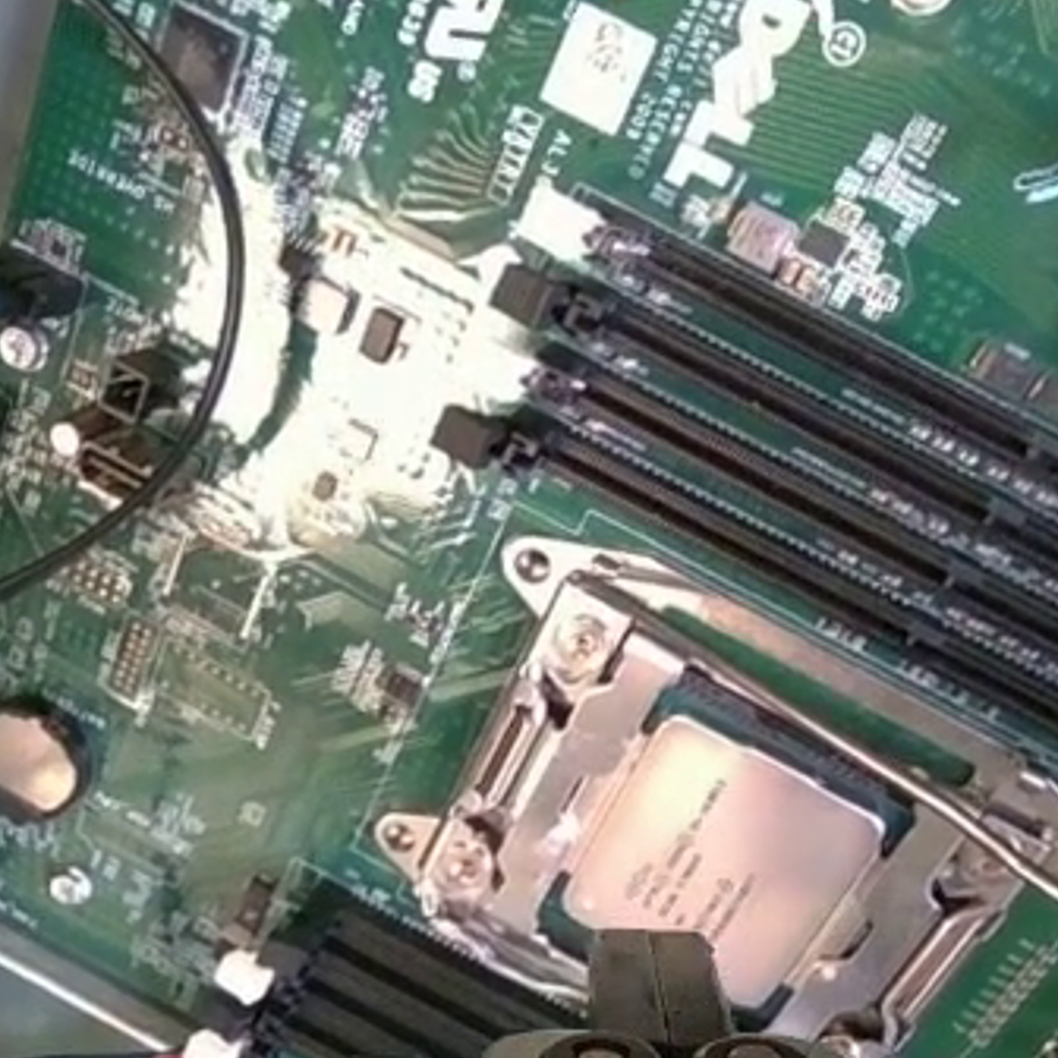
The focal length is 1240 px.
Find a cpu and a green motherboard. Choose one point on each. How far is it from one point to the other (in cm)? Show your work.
Cpu: at (719, 842), depth ≈ 19.3 cm
Green motherboard: at (338, 436), depth ≈ 19.1 cm
Offset in the image plane ≈ 8.6 cm
Depth offset = 19.3 − 19.1 = 0.2 cm
Distance = √(offset in the image plane² + depth offset²) = √(8.6² + 0.2²) = 8.6 cm
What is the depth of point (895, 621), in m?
0.177
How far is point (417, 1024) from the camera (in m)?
0.225
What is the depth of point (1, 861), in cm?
23.9
